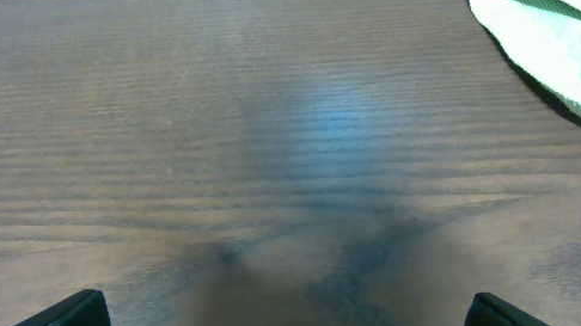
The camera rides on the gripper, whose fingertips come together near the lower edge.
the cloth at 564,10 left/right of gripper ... right
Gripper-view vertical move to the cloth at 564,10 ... up
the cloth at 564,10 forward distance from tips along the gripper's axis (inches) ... 8
